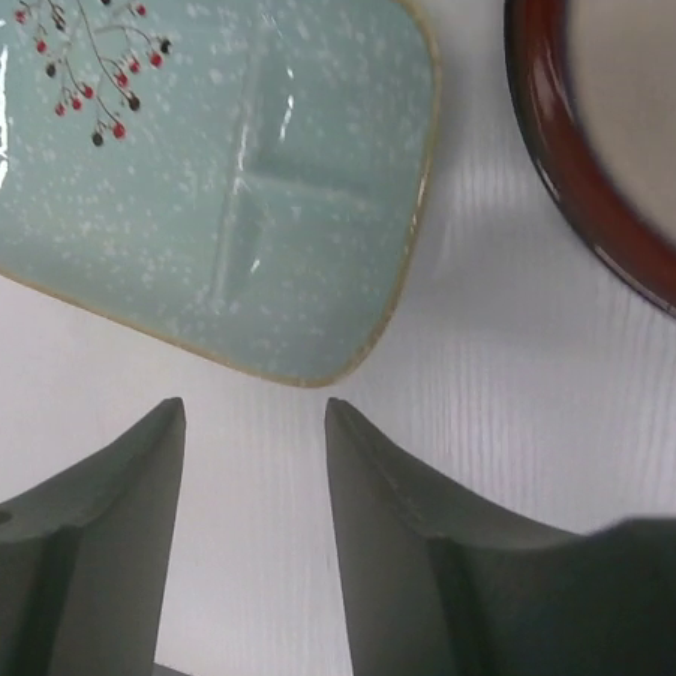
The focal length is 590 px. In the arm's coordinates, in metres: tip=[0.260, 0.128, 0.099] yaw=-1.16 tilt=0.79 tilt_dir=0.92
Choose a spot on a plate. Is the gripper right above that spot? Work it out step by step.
Plate: at (618, 65)
Spot straight below the gripper: (333, 360)
Gap right in the image: about 0.078 m
Gap up in the image: about 0.091 m
Image right, in the arm's axes = (cos(yaw), sin(yaw)) = (cos(-1.16), sin(-1.16)) = (0.399, -0.917)
Image up, in the arm's axes = (-sin(yaw), cos(yaw)) = (0.917, 0.399)
Move = gap right * image right + gap up * image up = 0.078 * (0.399, -0.917) + 0.091 * (0.917, 0.399) = (0.115, -0.035) m
Goal = tip + move = (0.260, 0.128) + (0.115, -0.035) = (0.375, 0.093) m
Distance to move = sqrt(0.115^2 + (-0.035)^2) = 0.120 m
Lined up (within 0.02 m)? 0.120 >= 0.02, so no
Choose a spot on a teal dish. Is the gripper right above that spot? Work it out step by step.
Teal dish: at (188, 158)
Spot straight below the gripper: (333, 360)
Gap right in the image: about -0.067 m
Gap up in the image: about 0.073 m
Image right, in the arm's axes = (cos(yaw), sin(yaw)) = (cos(-1.16), sin(-1.16)) = (0.399, -0.917)
Image up, in the arm's axes = (-sin(yaw), cos(yaw)) = (0.917, 0.399)
Move = gap right * image right + gap up * image up = -0.067 * (0.399, -0.917) + 0.073 * (0.917, 0.399) = (0.040, 0.091) m
Goal = tip + move = (0.260, 0.128) + (0.040, 0.091) = (0.300, 0.219) m
Distance to move = sqrt(0.040^2 + 0.091^2) = 0.099 m
Lined up (within 0.02 m)? 0.099 >= 0.02, so no
